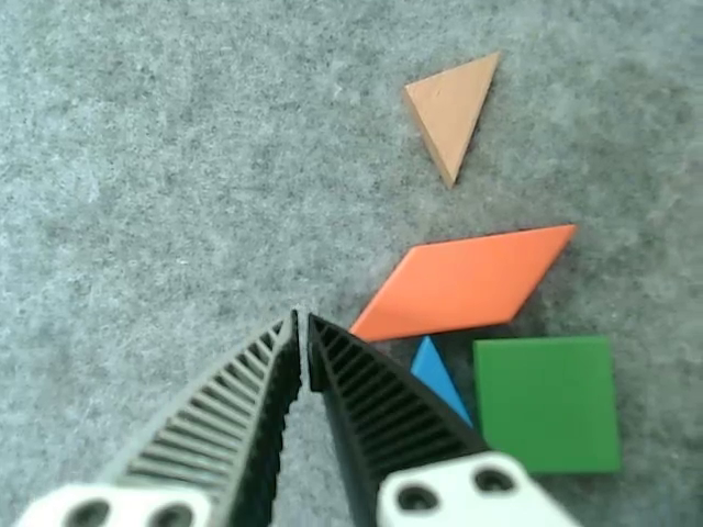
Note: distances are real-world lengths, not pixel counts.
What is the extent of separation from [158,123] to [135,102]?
0.01 meters

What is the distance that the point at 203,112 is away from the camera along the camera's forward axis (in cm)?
16.5

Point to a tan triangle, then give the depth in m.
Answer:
[450,108], 0.158 m

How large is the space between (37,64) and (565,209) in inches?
7.34

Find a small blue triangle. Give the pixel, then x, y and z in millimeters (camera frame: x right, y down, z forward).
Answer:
(436,377), at (23, 29, 134)

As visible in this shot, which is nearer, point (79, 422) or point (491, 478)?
point (491, 478)

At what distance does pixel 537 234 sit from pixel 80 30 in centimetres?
17.0

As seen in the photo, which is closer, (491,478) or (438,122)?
(491,478)

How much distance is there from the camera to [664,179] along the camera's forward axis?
15.2cm

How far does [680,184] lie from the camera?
0.15m

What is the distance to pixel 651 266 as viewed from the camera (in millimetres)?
149

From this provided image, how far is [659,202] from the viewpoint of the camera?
15.1 centimetres

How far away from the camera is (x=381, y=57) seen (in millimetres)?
164

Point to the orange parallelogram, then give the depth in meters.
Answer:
[466, 283], 0.137 meters

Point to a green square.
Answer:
[546,400]

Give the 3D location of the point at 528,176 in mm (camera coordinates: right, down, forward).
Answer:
(55, -29, 154)

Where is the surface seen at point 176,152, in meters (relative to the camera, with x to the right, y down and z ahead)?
(-0.058, -0.039, 0.163)

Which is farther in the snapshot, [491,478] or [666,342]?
[666,342]

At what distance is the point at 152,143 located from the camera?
0.17 metres

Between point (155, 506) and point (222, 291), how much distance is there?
91 mm

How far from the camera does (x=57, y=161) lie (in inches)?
6.56
